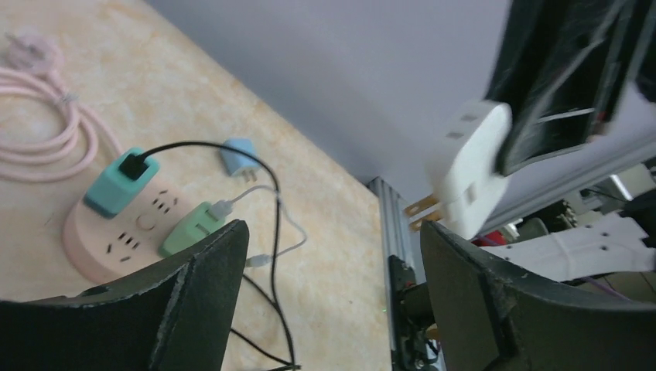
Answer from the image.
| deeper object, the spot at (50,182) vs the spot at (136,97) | the spot at (136,97) |
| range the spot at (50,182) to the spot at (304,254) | 284 mm |
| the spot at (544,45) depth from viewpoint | 196 mm |
